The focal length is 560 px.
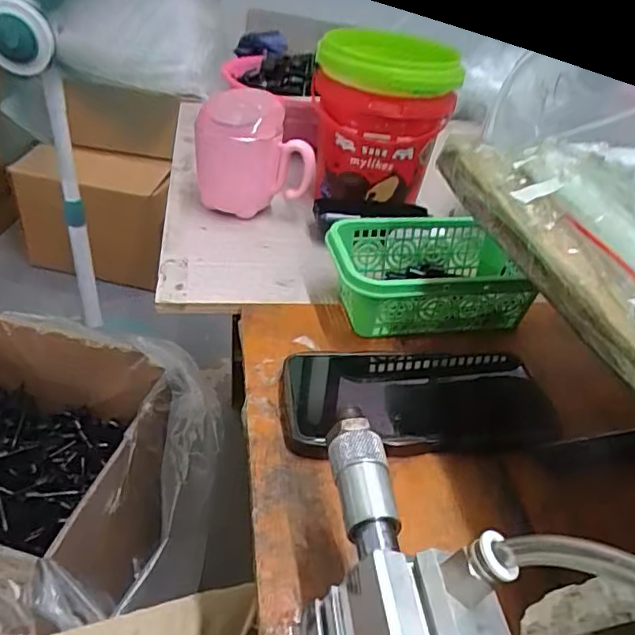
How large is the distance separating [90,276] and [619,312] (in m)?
1.205

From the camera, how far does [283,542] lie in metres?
0.275

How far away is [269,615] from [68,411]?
2.248 feet

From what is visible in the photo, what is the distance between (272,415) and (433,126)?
12.32 inches

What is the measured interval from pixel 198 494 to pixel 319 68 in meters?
0.435

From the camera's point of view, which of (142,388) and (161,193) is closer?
(142,388)

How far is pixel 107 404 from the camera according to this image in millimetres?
804

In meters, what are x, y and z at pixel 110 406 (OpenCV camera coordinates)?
(-0.300, 0.128, 0.806)

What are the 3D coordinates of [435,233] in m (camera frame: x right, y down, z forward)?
(0.095, -0.068, 0.451)

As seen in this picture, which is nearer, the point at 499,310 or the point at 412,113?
the point at 499,310

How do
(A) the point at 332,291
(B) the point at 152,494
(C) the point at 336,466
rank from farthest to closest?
(B) the point at 152,494
(A) the point at 332,291
(C) the point at 336,466

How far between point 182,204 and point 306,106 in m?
0.172

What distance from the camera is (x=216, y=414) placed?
2.326 feet

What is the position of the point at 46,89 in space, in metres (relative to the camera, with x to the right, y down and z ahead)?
(-0.444, -0.373, 0.912)

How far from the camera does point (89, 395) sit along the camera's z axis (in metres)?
0.801

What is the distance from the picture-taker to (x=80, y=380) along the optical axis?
0.793 meters

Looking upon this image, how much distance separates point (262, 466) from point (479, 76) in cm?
76.1

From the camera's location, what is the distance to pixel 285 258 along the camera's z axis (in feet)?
1.601

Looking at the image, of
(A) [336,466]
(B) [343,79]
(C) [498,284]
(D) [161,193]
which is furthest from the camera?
(D) [161,193]

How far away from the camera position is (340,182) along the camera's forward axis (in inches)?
21.36

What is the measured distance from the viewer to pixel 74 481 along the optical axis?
2.445 ft

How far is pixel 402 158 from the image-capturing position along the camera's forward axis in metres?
0.517
